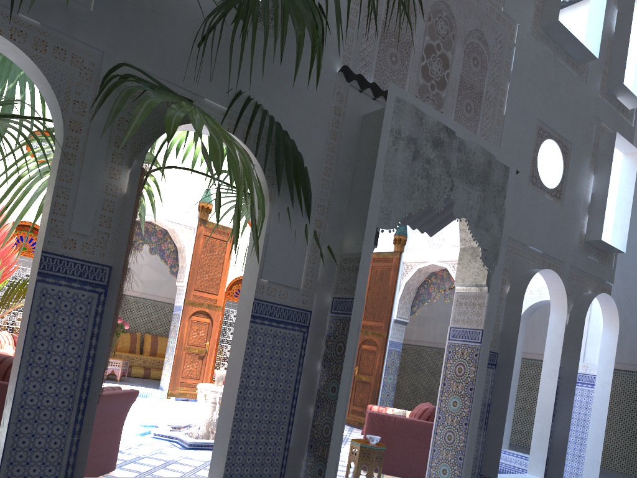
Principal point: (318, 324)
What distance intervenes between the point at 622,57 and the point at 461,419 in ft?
12.2

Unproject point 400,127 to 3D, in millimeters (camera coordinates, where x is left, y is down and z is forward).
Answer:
(-452, -1088, 3008)

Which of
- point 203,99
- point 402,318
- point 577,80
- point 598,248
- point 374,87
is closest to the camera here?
point 203,99

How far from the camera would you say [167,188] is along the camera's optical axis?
7261 mm

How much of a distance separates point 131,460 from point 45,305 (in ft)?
6.29

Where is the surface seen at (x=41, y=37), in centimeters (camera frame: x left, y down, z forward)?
(111, -115, 218)

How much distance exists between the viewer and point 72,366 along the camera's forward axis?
7.63 feet

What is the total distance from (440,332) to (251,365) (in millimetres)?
7329

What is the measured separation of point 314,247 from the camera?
3065mm

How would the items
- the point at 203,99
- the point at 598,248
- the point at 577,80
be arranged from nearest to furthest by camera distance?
1. the point at 203,99
2. the point at 577,80
3. the point at 598,248

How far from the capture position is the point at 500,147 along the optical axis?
404 cm

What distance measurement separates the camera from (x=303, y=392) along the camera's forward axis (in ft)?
10.2

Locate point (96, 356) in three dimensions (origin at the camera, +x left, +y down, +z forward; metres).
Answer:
(0.97, 0.14, 2.37)

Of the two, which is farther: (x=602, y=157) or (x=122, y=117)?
(x=602, y=157)

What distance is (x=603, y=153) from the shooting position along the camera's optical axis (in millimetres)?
4876

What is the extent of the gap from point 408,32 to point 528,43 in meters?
1.34

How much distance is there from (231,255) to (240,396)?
17.5 feet

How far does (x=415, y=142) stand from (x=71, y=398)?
2227 millimetres

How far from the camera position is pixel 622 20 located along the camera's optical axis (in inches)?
194

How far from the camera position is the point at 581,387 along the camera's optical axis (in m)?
5.33

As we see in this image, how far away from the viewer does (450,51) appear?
3.65 metres

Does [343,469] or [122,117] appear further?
[343,469]

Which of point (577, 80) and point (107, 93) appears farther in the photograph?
point (577, 80)
